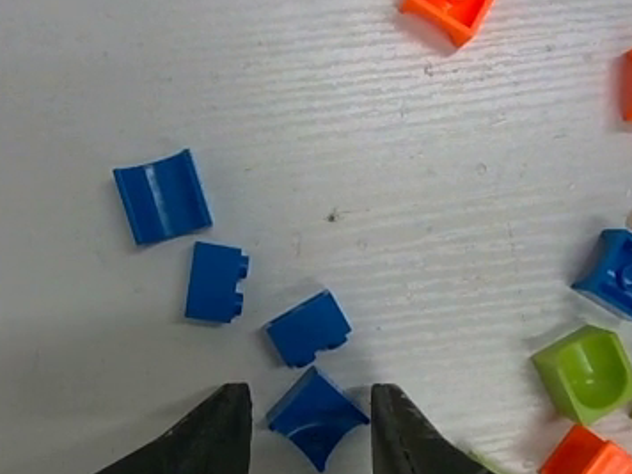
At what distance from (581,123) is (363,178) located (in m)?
0.05

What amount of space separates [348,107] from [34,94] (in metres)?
0.06

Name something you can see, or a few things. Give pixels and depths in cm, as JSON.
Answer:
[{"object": "small blue lego", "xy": [316, 416], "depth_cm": 14.8}]

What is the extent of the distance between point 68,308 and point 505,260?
0.314 ft

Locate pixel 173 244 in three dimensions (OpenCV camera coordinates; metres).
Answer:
(-0.030, 0.002, 0.149)

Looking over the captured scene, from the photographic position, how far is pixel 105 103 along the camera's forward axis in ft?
0.48

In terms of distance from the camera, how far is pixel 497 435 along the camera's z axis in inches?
6.15

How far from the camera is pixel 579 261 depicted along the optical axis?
0.16 m

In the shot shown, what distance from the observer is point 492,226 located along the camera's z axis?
0.511ft

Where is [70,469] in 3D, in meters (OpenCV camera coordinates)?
(-0.053, 0.050, 0.148)

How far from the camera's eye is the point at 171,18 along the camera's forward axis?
0.15 meters

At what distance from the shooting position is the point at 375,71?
6.02 inches

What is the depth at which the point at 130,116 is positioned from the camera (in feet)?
0.49

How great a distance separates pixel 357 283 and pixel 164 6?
2.74 inches

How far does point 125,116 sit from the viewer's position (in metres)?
0.15
